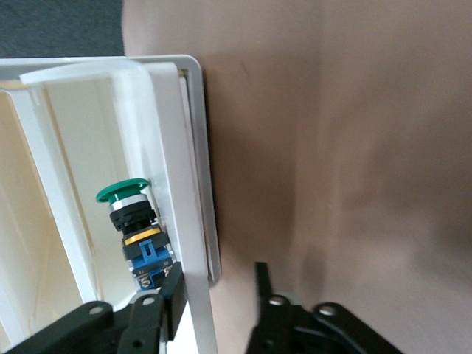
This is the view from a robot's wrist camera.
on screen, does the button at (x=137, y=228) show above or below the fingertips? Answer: above
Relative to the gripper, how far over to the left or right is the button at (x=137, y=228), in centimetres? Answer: left by 6.1 cm
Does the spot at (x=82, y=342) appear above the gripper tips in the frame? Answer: no
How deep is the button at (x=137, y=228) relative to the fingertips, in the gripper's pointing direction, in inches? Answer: 1.6 in
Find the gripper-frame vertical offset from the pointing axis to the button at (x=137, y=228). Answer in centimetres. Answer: up by 2.4 cm
